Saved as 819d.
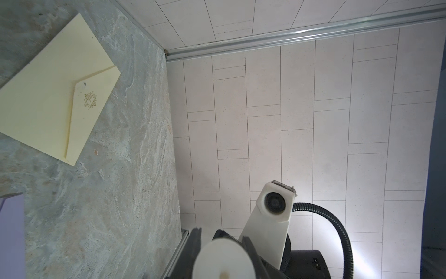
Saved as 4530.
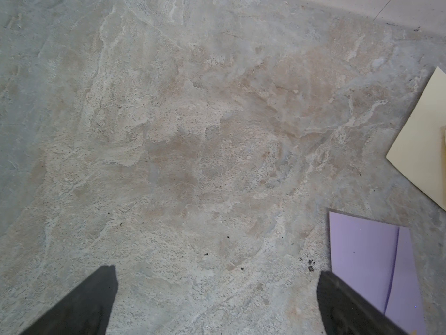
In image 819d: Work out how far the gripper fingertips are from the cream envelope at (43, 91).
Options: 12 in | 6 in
12 in

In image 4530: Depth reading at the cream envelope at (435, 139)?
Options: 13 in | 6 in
13 in

